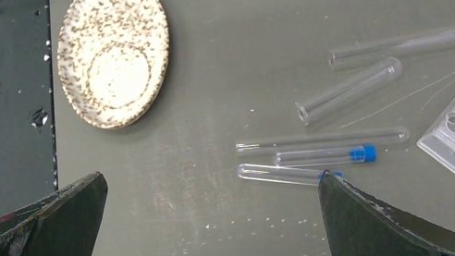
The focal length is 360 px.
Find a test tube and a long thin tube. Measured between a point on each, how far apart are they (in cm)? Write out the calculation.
Test tube: at (367, 81), depth ≈ 32.8 cm
Long thin tube: at (384, 136), depth ≈ 31.4 cm
Gap in the image plane ≈ 5.0 cm
Depth gap = 32.8 − 31.4 = 1.4 cm
Distance = √(gap in the image plane² + depth gap²) = √(5.0² + 1.4²) = 5.2 cm
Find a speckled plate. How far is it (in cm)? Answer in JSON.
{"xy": [115, 37], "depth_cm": 36.4}
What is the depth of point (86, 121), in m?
0.350
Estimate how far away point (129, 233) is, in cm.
31.9
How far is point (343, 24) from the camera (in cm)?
34.5
